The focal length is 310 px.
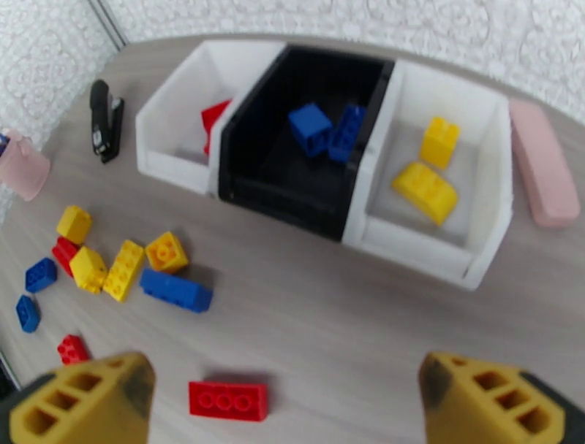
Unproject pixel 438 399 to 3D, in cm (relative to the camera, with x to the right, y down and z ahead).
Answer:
(4.6, 5.4, 7.4)

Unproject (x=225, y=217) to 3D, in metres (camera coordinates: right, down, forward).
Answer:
(-0.065, -0.008, 0.305)

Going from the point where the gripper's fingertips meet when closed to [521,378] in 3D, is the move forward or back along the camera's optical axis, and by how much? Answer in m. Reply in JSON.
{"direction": "back", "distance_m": 0.034}

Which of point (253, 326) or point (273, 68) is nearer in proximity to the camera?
point (253, 326)

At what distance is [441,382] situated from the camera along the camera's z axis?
75mm

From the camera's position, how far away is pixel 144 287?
25.5cm

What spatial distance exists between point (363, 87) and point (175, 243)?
0.818ft

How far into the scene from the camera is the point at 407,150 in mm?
298

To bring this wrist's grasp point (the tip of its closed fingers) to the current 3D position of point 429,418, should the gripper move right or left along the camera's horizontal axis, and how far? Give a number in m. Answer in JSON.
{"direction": "right", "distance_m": 0.045}

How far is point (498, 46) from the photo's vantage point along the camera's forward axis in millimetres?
300

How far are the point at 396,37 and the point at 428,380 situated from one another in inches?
18.74

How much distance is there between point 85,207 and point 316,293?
0.34m

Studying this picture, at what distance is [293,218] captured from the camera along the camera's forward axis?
255 mm

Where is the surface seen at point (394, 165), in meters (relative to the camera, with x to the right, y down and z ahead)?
(0.106, -0.061, 0.293)

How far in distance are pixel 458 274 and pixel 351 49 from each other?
352mm

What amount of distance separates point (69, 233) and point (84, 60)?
0.54 m

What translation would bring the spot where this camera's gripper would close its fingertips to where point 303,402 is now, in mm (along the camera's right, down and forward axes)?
(9, 97, 130)

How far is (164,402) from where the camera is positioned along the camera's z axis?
0.23 meters

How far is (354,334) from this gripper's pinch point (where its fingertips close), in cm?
16.0

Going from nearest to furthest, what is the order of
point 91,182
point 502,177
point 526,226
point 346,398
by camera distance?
point 502,177, point 346,398, point 526,226, point 91,182

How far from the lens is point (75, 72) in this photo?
1.733 feet

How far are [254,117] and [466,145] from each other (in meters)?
0.23

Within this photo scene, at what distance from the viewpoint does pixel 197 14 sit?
477mm

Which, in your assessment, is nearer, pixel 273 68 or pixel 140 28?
pixel 273 68

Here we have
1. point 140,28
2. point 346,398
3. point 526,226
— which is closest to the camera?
point 346,398

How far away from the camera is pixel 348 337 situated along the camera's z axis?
0.775 ft

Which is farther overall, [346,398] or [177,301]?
[177,301]
